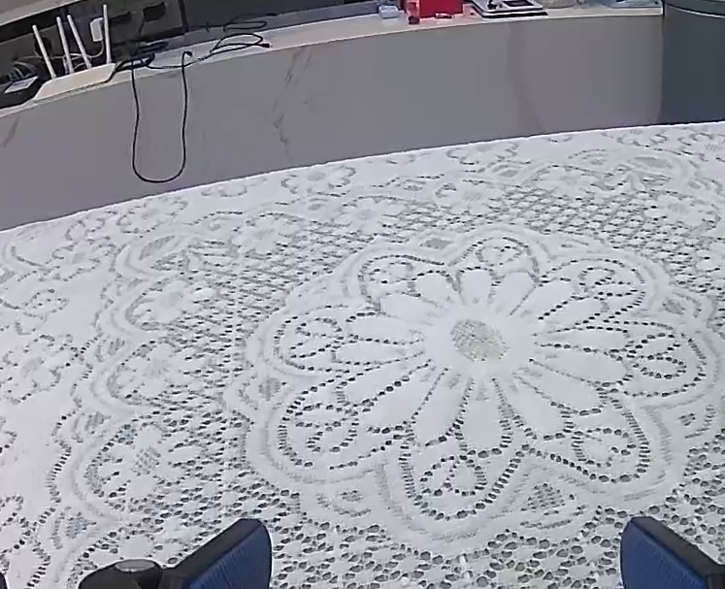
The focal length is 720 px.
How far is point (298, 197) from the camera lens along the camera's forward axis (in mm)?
570

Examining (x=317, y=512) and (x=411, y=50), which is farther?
(x=411, y=50)

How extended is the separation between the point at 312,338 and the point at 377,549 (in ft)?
0.509

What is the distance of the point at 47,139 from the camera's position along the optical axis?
5.195 feet

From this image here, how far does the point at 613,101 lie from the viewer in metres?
1.657

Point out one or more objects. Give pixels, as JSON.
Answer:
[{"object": "lace cloth", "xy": [442, 371]}]

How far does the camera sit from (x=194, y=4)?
1749 millimetres

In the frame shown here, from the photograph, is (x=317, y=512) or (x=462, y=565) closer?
(x=462, y=565)

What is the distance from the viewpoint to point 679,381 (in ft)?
1.073

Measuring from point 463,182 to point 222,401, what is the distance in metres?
0.276

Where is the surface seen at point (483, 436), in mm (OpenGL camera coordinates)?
(54, -64, -318)

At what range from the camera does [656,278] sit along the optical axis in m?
0.406

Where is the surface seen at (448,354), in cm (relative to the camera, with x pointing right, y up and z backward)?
(4.4, -3.1, -36.9)

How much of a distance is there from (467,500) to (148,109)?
1.490 m

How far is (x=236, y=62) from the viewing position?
155.3 centimetres

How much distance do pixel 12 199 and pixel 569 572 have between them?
1728 millimetres

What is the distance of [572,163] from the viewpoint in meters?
0.562

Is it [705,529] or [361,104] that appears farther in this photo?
[361,104]
